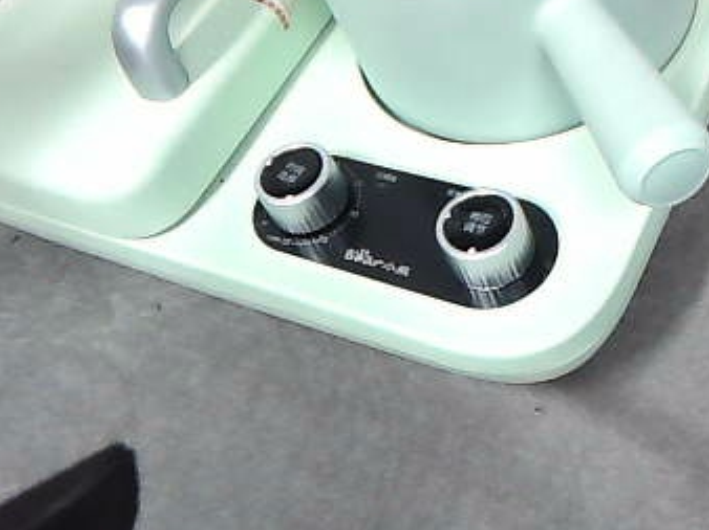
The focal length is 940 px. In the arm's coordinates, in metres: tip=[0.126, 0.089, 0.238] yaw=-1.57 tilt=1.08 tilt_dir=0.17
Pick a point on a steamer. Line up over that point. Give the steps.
Steamer: pixel (489, 40)
Spot straight below the gripper: below the picture
Error right in the picture: about -0.030 m
Error up in the picture: about 0.215 m
Picture right, in the arm's axes = (cos(yaw), sin(yaw)) = (cos(-1.57), sin(-1.57)) = (0.001, -1.000)
Picture up, in the arm's axes = (-sin(yaw), cos(yaw)) = (1.000, 0.001)
Move = error right * picture right + error up * picture up = -0.030 * (0.001, -1.000) + 0.215 * (1.000, 0.001) = (0.215, 0.030) m
Target = tip + move = (0.126, 0.089) + (0.215, 0.030) = (0.341, 0.119) m
Length of the move = sqrt(0.215^2 + 0.030^2) = 0.217 m
Lined up before moving (within 0.02 m)? 0.217 >= 0.02, so no
